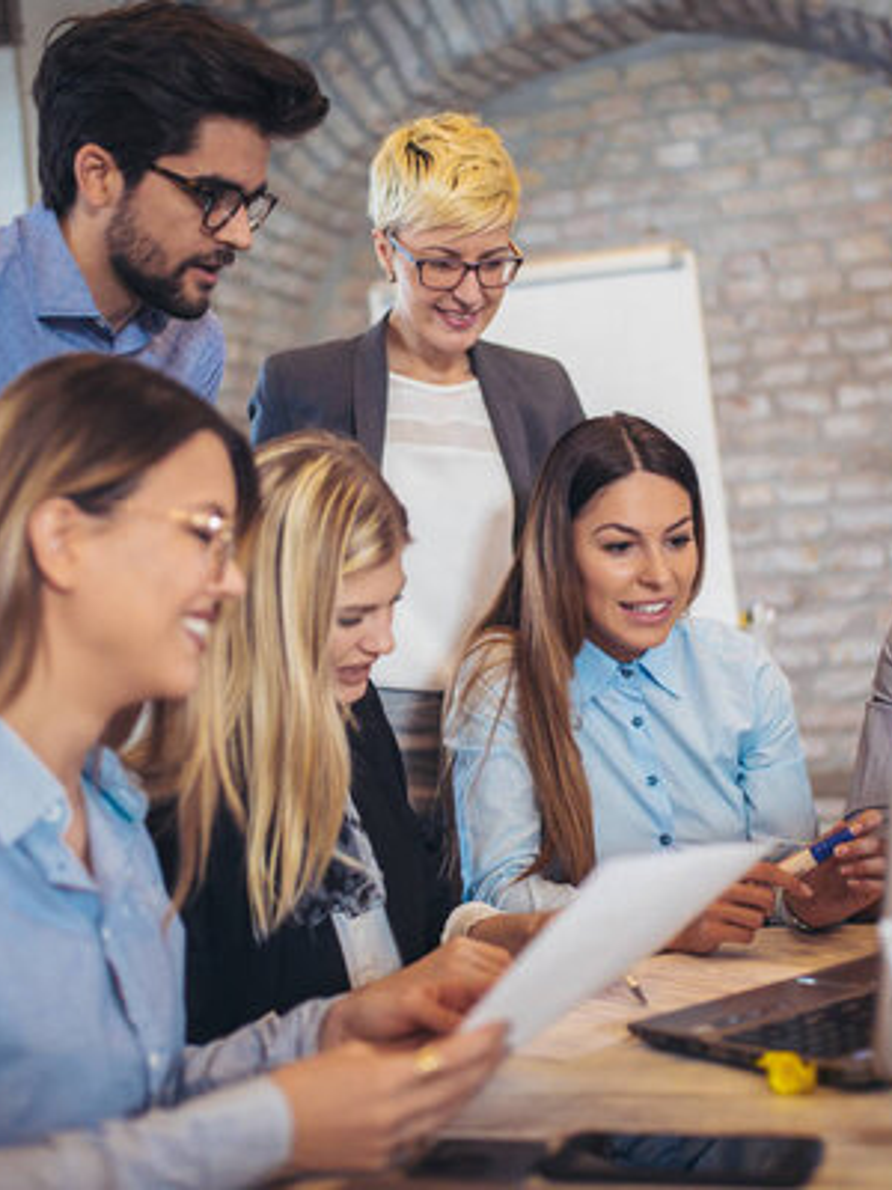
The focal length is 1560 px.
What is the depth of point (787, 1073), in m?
0.993
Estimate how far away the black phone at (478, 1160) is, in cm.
89.2
